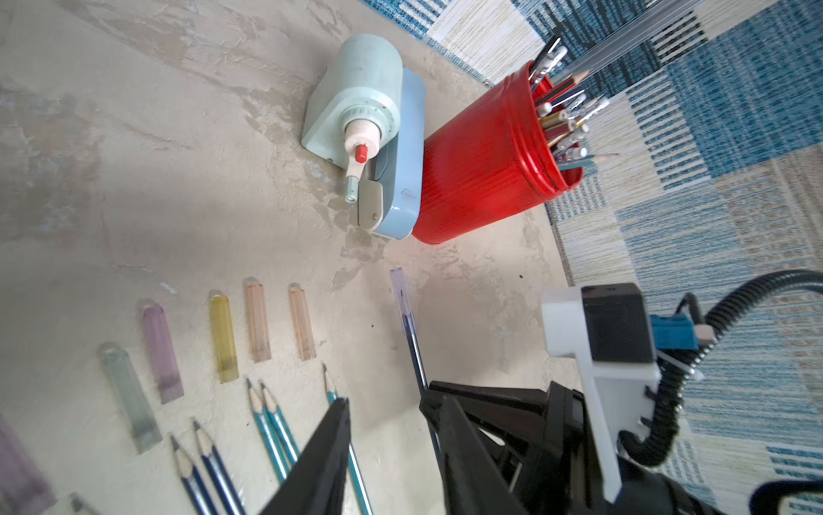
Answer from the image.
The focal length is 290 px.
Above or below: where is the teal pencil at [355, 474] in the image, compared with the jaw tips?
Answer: In the image, the teal pencil at [355, 474] is below the jaw tips.
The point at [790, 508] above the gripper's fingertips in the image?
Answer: No.
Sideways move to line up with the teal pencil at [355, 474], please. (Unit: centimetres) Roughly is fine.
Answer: It comes to 3 centimetres left.
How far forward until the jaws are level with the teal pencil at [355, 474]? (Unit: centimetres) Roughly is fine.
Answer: 5 centimetres forward.
